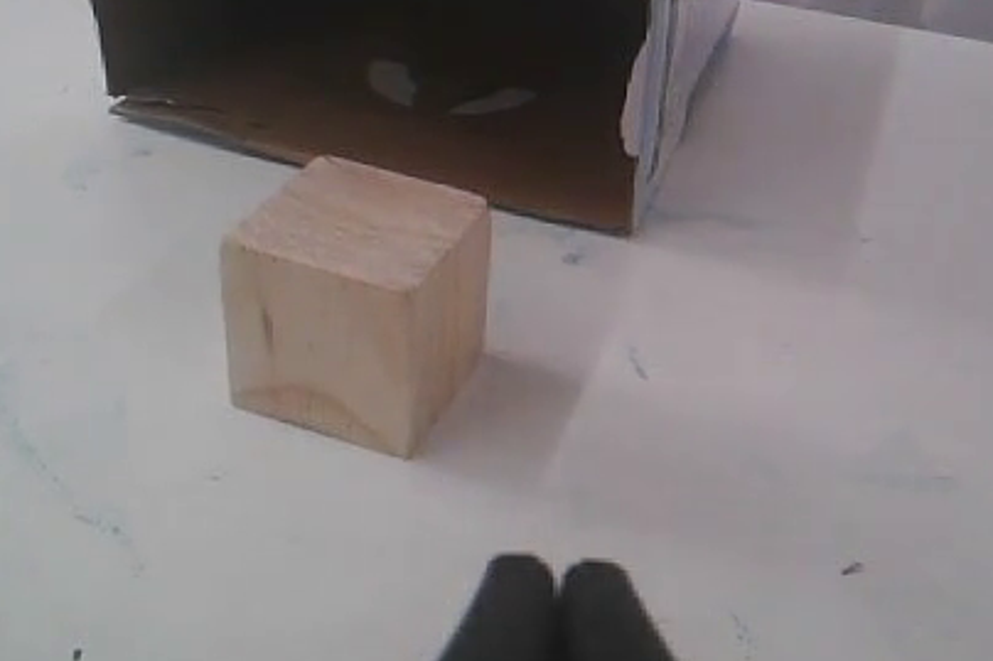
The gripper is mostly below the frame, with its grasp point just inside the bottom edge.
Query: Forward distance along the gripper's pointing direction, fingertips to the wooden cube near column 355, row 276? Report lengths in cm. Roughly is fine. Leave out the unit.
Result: 21
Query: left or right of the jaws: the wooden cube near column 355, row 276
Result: left
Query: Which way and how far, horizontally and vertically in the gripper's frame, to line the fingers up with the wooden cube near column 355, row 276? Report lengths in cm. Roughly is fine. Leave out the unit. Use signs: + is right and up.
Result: -5, -3
